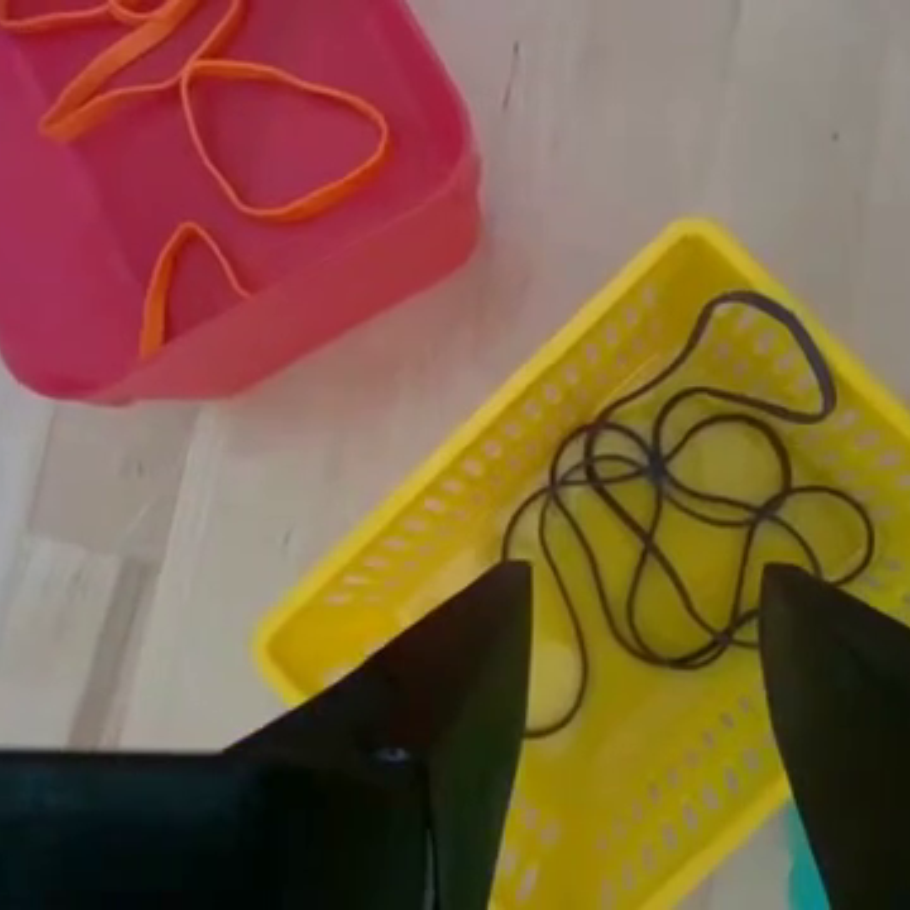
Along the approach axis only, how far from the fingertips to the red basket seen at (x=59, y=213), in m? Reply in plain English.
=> The along-axis distance from the fingertips to the red basket seen at (x=59, y=213) works out to 0.168 meters.
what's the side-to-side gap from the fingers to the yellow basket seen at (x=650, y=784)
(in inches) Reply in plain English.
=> To line the gripper up with the yellow basket seen at (x=650, y=784), it needs to move 0.7 inches to the right.
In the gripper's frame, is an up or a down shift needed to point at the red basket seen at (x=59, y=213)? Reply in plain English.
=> In the end effector's frame, pointing straight at the red basket seen at (x=59, y=213) requires the gripper to move up.
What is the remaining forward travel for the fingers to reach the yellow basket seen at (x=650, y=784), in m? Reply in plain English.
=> Depth-wise, along the approach, the yellow basket seen at (x=650, y=784) lies in front of the fingers by 0.090 meters.
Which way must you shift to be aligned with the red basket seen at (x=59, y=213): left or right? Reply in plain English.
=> Aligning the TCP with the red basket seen at (x=59, y=213) requires a shift to the left.
